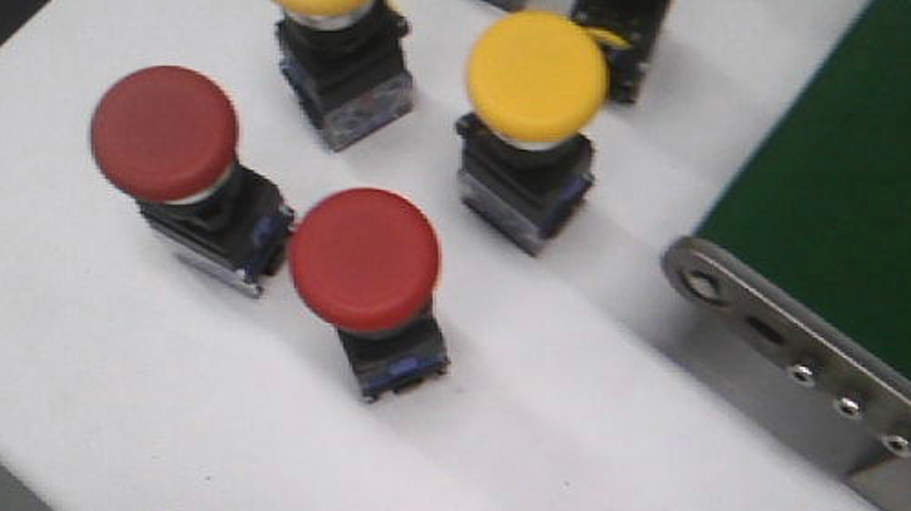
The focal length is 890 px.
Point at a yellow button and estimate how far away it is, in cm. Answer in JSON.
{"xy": [537, 73], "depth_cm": 23.7}
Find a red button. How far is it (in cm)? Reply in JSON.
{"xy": [165, 128], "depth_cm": 23.2}
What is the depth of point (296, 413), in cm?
28.8
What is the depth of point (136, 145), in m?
0.231
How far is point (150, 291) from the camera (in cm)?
29.8
